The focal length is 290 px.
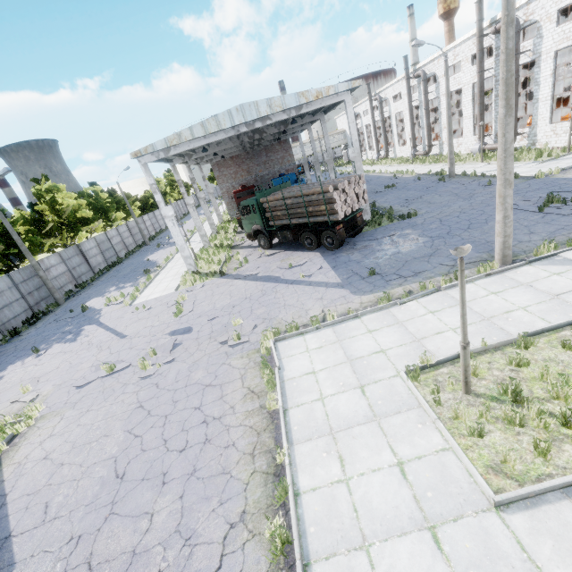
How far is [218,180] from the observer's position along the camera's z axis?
123 feet

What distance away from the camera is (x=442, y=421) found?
570cm

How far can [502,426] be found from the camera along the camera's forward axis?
5285 mm

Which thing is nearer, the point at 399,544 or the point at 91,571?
the point at 399,544

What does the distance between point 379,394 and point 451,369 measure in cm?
182

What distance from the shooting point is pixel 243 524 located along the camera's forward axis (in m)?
5.06

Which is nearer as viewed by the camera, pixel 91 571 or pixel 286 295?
pixel 91 571

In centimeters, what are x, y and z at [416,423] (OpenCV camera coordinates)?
(266, 279, 582)

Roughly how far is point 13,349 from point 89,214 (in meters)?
22.6

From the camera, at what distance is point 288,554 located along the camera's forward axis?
14.7 feet

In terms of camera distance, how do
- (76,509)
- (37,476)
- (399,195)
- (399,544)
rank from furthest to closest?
(399,195), (37,476), (76,509), (399,544)

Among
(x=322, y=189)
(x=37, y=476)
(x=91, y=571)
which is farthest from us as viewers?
(x=322, y=189)

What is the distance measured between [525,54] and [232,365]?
113 ft

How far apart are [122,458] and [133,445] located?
36 cm

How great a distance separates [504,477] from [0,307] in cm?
2763

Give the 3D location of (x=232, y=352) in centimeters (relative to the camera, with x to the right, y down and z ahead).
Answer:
(-187, 234, 1005)

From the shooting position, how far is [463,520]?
4.26 m

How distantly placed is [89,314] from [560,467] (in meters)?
22.7

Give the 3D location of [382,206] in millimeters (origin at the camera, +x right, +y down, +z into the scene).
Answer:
(7571, -6175, 22328)

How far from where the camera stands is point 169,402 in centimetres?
860

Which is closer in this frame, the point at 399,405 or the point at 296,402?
the point at 399,405

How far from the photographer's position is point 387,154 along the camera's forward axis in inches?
2016

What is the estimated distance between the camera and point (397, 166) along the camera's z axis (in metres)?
40.7
